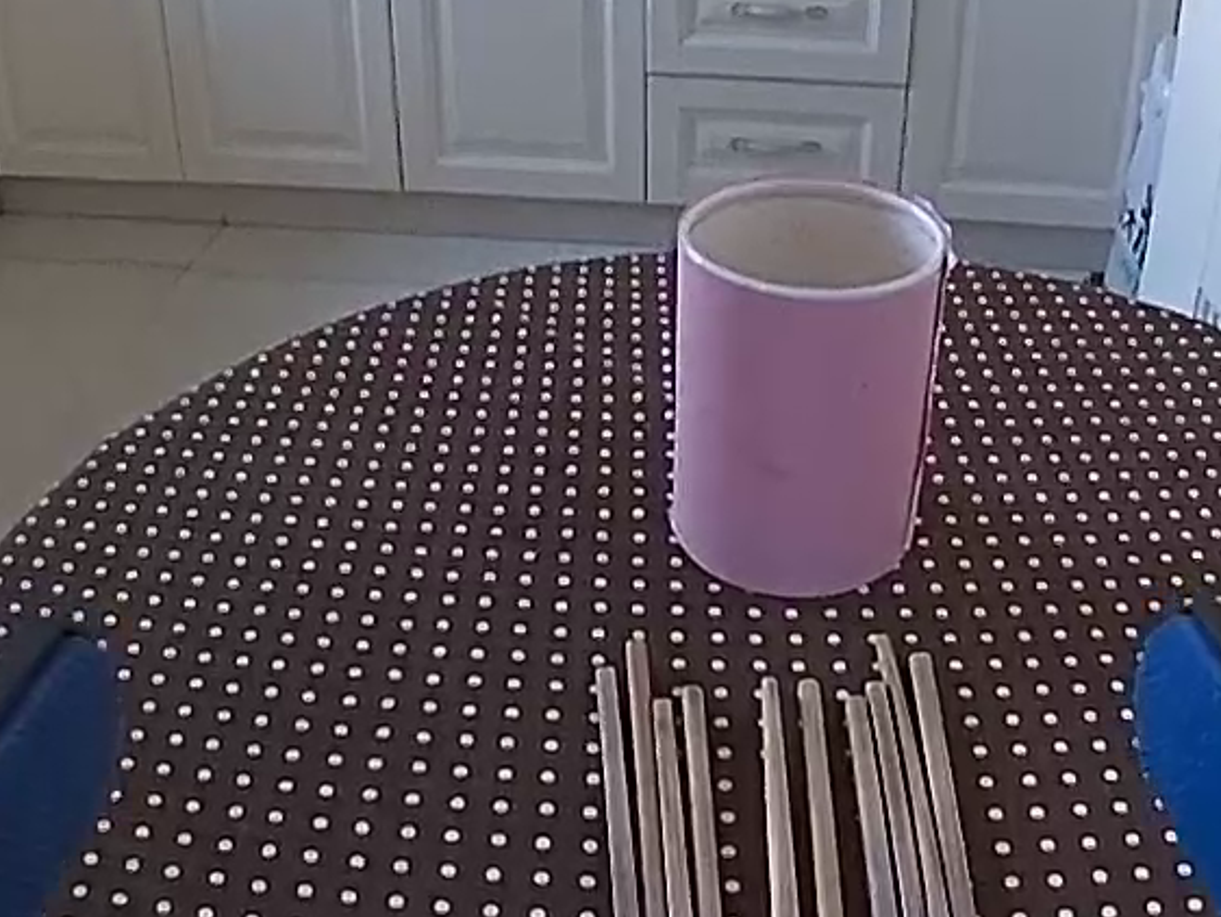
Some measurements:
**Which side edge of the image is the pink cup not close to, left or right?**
left

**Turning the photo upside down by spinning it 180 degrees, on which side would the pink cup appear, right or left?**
left

